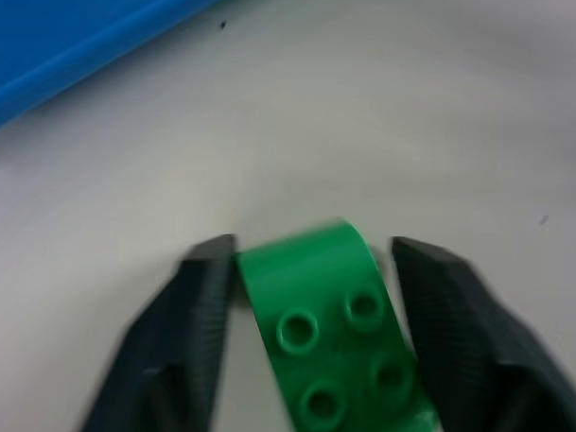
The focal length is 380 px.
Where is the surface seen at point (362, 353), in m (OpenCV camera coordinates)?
(0.016, 0.030, 0.081)

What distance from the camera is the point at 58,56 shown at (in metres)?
0.091

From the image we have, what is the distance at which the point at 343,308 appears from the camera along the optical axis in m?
0.084

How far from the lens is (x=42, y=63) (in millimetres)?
90

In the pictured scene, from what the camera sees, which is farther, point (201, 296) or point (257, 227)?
point (257, 227)

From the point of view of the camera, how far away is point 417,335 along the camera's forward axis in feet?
0.266

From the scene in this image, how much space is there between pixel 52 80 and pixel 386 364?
4.07 inches

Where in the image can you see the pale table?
(367, 102)

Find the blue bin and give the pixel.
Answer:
[74,35]

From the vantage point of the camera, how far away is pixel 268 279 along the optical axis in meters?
0.086

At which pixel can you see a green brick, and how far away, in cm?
(333, 320), 8.3 cm

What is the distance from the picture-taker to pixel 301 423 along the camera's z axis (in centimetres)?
7.5

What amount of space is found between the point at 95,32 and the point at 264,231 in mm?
66

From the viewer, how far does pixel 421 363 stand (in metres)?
0.079

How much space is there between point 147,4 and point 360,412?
0.110 m

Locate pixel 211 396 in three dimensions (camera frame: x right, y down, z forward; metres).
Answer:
(-0.015, 0.035, 0.072)

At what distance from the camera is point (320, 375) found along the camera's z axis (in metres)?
0.079

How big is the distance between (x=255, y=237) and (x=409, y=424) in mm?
55
